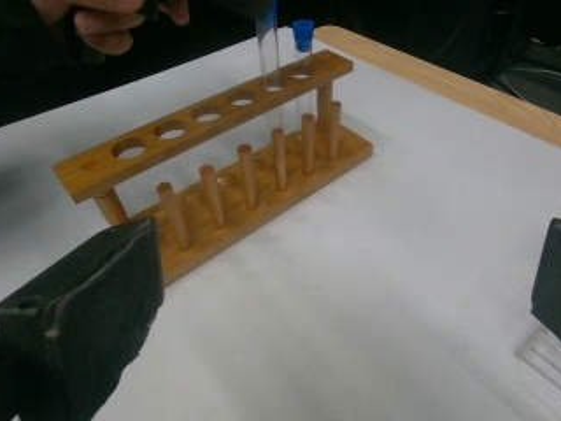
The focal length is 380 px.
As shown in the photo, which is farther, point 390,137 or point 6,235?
point 390,137

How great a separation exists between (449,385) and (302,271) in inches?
4.74

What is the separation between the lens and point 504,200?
315 millimetres

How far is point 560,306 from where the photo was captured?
7.6cm

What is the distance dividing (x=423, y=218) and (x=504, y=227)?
0.211 ft

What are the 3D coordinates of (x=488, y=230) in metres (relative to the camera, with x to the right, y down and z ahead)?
(0.167, 0.016, 0.294)

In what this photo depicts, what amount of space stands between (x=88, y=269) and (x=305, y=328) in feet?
0.66

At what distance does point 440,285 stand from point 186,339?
0.18 meters

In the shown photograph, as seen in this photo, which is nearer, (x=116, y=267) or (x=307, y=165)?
(x=116, y=267)

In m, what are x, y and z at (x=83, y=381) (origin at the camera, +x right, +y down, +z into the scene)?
(-0.031, 0.027, 0.063)

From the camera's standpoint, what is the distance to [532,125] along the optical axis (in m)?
0.42

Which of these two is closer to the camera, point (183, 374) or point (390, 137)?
point (183, 374)

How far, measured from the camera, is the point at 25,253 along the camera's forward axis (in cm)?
31.3

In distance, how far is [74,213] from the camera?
0.34 metres

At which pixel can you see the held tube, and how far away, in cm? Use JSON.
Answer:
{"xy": [267, 48], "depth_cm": 27.4}

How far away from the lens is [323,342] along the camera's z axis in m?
0.24

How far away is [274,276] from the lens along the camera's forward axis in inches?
11.03

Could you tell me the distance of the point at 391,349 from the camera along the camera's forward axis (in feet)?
0.77
